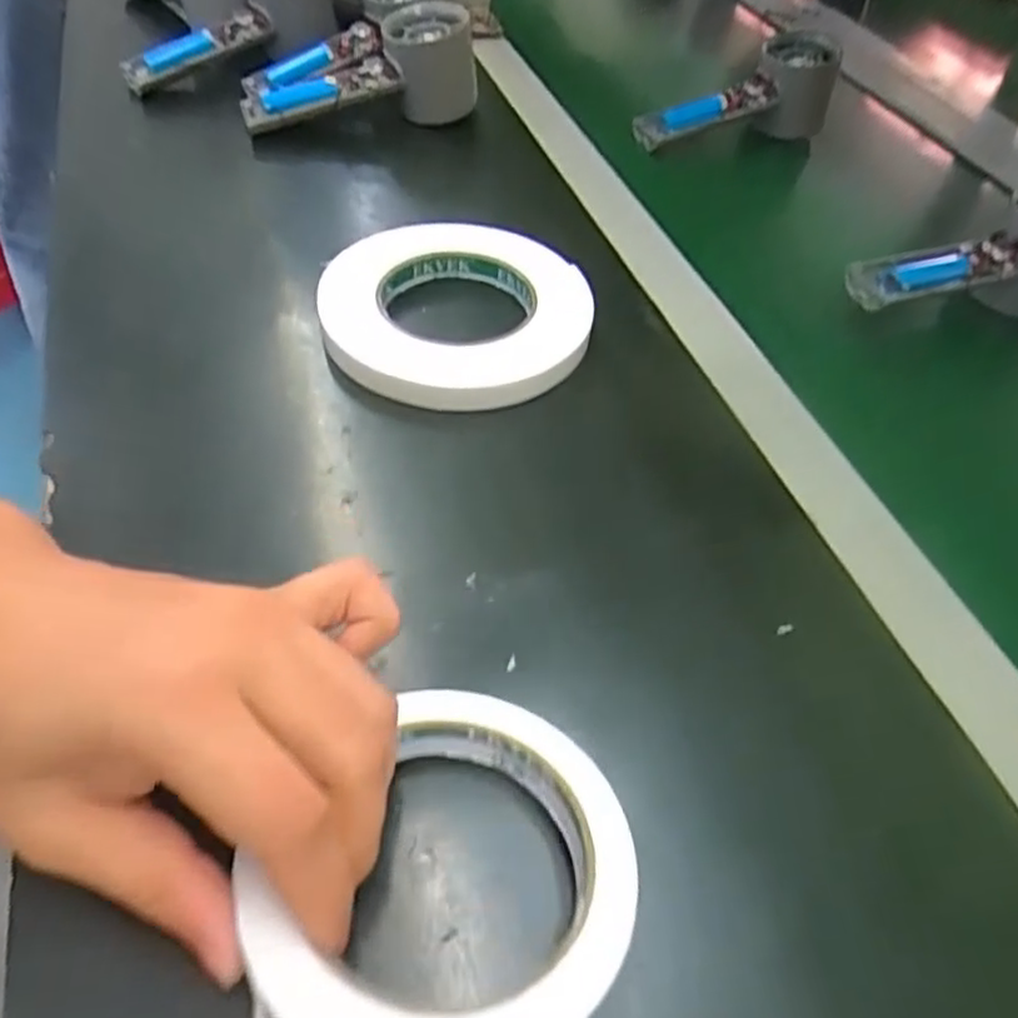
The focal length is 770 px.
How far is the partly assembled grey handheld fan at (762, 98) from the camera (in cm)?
56.3
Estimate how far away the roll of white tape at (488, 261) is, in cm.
39.3
